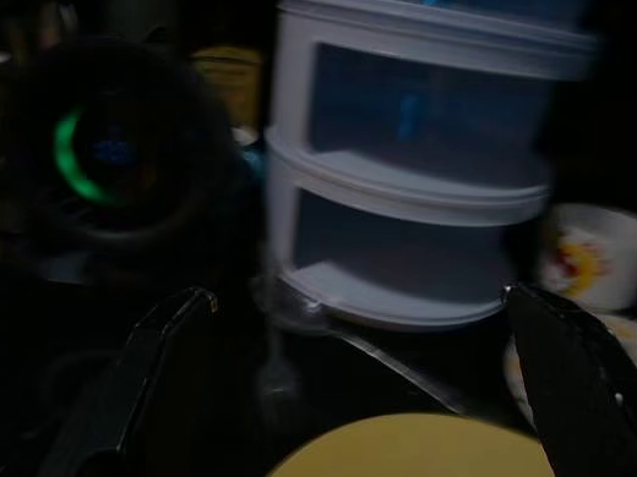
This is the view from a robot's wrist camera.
Comparing how far the spot at (565, 417) and the spot at (338, 291) are from the camera, the nearer is the spot at (565, 417).
Comparing how far the spot at (322, 432) and the spot at (295, 354) are from the camera, the nearer is the spot at (322, 432).
Comparing how far the spot at (337, 267) and the spot at (420, 12) are from the camera, the nearer is the spot at (420, 12).
From the viewpoint of this photo, the spot at (238, 380) is 0.308 m away.
